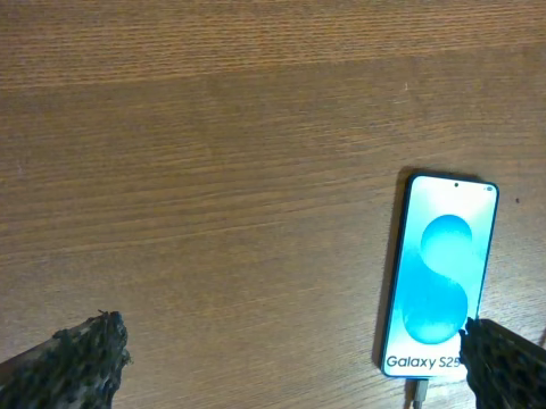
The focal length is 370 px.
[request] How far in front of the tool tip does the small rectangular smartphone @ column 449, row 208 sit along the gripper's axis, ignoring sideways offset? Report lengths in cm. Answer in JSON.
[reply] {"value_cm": 17.9}
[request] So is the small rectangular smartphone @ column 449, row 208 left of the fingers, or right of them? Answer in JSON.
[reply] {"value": "right"}
